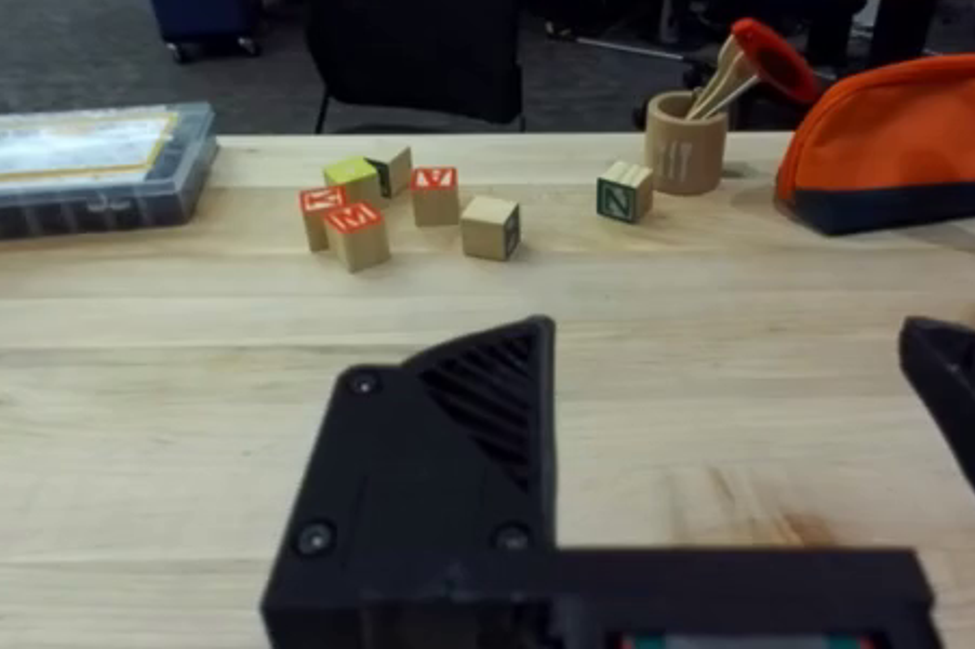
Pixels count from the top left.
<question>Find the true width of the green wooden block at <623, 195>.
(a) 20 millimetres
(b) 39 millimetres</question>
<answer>b</answer>
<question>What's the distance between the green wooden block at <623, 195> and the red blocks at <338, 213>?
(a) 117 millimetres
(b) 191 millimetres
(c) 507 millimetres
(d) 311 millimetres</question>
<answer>b</answer>
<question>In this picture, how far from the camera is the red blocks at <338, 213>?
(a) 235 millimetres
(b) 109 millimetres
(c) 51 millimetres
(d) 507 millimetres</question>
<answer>d</answer>
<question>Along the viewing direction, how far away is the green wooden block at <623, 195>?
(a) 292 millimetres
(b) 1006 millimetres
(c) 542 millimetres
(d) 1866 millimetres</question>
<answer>c</answer>
